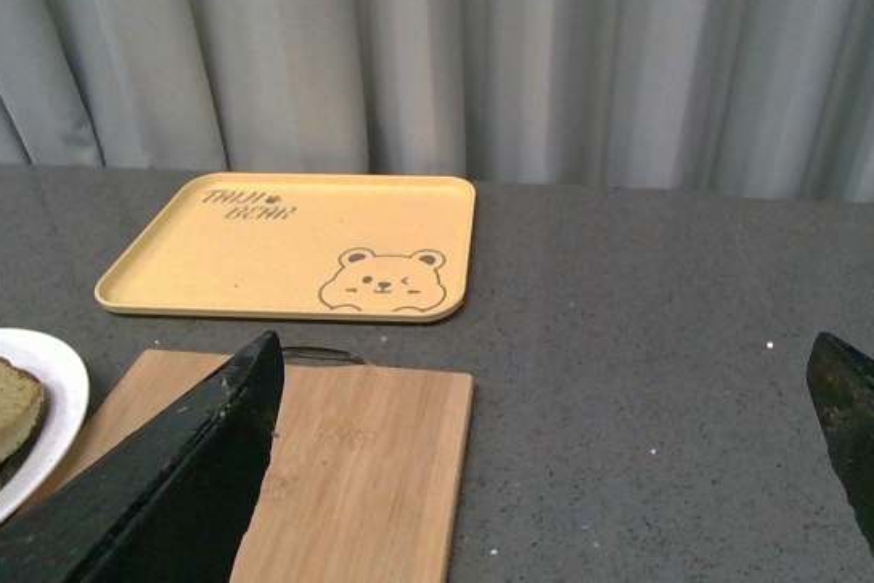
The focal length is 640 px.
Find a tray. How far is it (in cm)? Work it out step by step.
Location: (245, 244)
Edge pixels: (131, 243), (467, 250)
Size in pixels = sqrt((467 - 131)^2 + (250 - 243)^2) = 336 px
Physical size: about 31.6 cm
Depth = focal length * physical size / size in pixels = 640 * 31.6 / 336 = 60.2 cm
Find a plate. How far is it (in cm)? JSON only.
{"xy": [40, 354], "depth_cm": 44.2}
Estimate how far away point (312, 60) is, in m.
0.653
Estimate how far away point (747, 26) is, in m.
0.648
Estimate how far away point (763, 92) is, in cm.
66.6
